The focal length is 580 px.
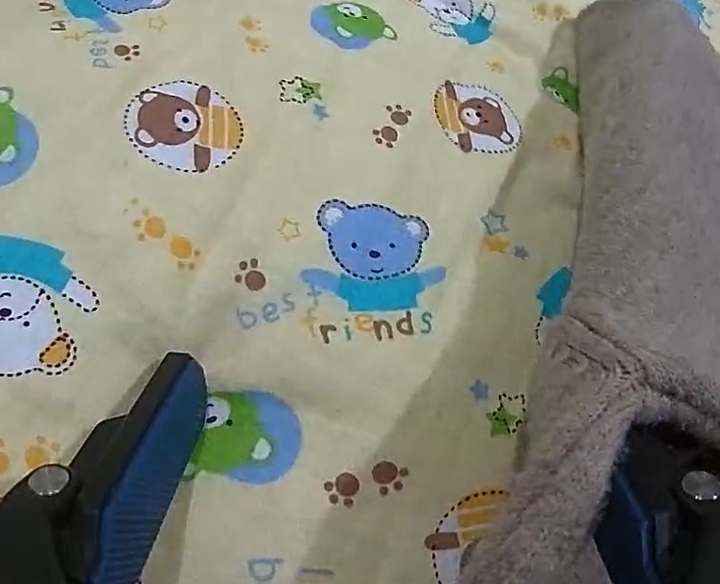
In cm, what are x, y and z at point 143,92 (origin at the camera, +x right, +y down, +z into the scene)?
(-6.0, -5.3, 14.5)

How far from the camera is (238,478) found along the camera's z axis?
116 mm

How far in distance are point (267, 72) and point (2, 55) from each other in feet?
0.266

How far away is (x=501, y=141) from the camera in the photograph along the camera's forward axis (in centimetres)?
18.3

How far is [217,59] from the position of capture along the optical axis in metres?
0.159

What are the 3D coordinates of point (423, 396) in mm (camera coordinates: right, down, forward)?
(15, 25, 138)

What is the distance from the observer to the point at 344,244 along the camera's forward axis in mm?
148

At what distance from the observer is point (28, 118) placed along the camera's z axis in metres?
0.129

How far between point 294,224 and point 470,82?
0.091 meters

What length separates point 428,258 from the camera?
0.155 meters

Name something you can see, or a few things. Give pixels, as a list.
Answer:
- small beige fleecy garment (716,184)

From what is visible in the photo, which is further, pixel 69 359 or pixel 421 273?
pixel 421 273

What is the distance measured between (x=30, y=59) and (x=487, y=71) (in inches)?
6.08

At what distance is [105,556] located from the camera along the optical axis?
7.1 centimetres

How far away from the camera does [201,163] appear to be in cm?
14.3

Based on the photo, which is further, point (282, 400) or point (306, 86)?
point (306, 86)

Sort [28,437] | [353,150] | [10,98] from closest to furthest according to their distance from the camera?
[28,437] < [10,98] < [353,150]
